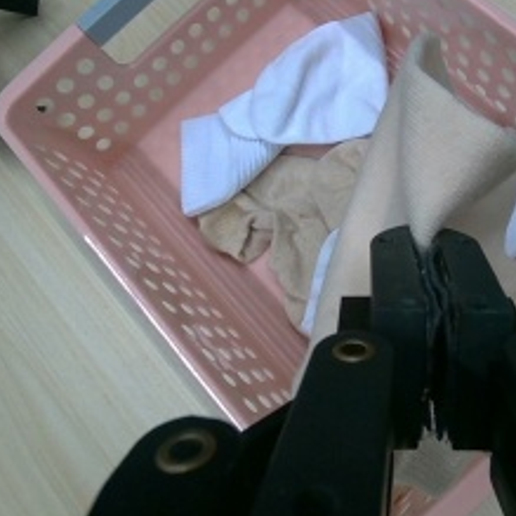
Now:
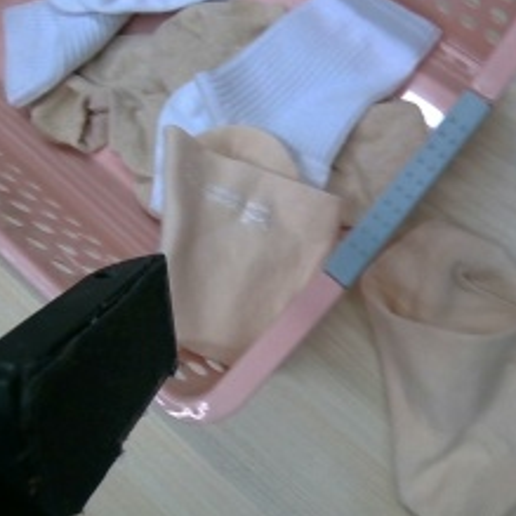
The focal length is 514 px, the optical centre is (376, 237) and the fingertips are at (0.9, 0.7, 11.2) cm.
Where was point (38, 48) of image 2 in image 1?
[211, 163]
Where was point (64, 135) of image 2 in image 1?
[227, 246]
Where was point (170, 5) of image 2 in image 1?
[331, 139]
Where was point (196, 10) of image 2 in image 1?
[354, 146]
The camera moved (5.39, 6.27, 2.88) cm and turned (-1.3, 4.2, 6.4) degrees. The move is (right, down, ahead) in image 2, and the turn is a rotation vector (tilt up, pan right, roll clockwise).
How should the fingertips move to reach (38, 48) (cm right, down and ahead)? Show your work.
In image 1: (211, 163)
Lens distortion: small
With the camera's turn undone = (211, 163) rotated by (1.3, -4.2, -6.4) degrees = (160, 170)
Parallax in x = 160 - 38 = 122 px
Pixels from centre = 160 - 376 = -216 px
Depth = (focal length × move right - pixels from centre × move ahead) / parallax = (514 × 5.39 - (-216) × 2.88) / 122 = (2770.46 - (-622.08)) / 122 = 3392.54 / 122 = 27.8 cm
Right of the camera = (x - centre x) × depth / focal length = (38 - 376) × 27.8 / 514 = -18.3 cm
Down from the camera = (y - centre y) × depth / focal length = (48 - 237) × 27.8 / 514 = -10.2 cm
From the fingertips = (right, down, depth) - fingertips = (-18.3, -10.2, 27.8) - (0.9, 0.7, 11.2) = (-19.2, -10.9, 16.6) cm
Between the fingers? no
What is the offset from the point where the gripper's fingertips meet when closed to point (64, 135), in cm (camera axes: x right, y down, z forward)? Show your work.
In image 1: (227, 246)
Lens distortion: small
With the camera's turn undone = (227, 246) rotated by (1.3, -4.2, -6.4) degrees = (187, 254)
Parallax in x = 187 - 64 = 123 px
Pixels from centre = 187 - 376 = -189 px
Depth = (focal length × move right - pixels from centre × move ahead) / parallax = (514 × 5.39 - (-189) × 2.88) / 123 = (2770.46 - (-544.32)) / 123 = 3314.78 / 123 = 26.9 cm
Right of the camera = (x - centre x) × depth / focal length = (64 - 376) × 26.9 / 514 = -16.3 cm
Down from the camera = (y - centre y) × depth / focal length = (135 - 237) × 26.9 / 514 = -5.3 cm
From the fingertips = (right, down, depth) - fingertips = (-16.3, -5.3, 26.9) - (0.9, 0.7, 11.2) = (-17.2, -6.0, 15.7) cm
Between the fingers? no
